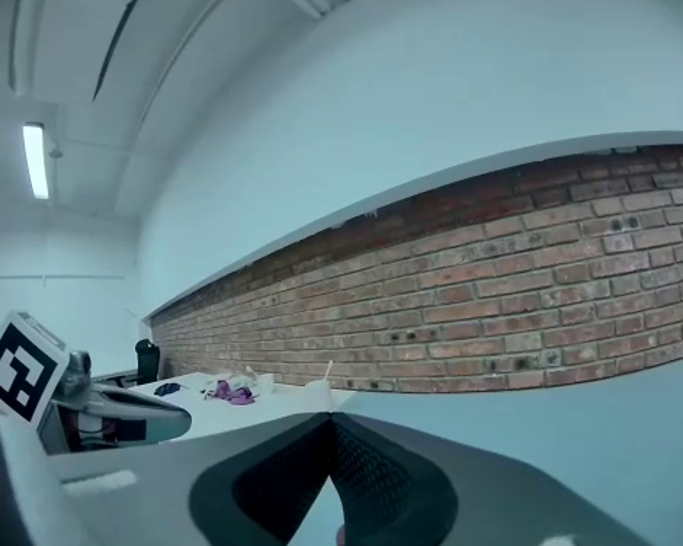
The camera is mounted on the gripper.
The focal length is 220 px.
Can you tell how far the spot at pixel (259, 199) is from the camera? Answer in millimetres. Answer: 964 millimetres or so.
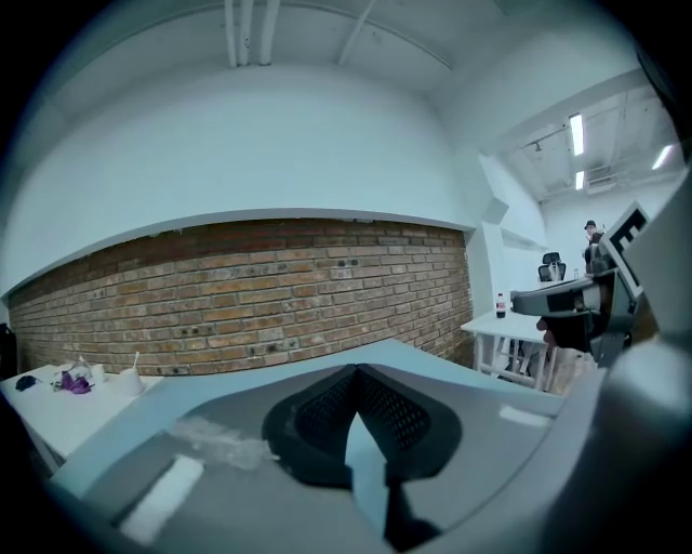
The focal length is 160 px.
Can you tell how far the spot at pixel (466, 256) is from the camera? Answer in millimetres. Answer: 1176 millimetres or so.
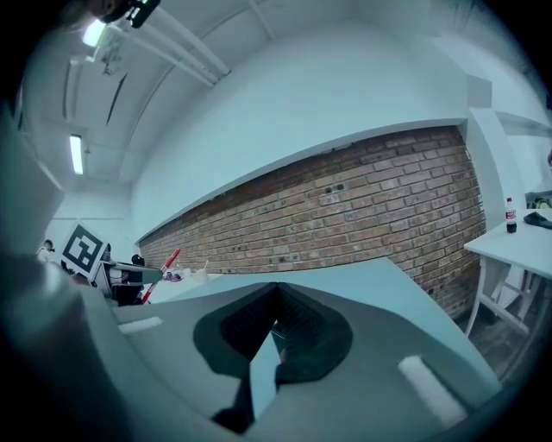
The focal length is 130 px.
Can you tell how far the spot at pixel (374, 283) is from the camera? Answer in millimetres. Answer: 383 millimetres or so.
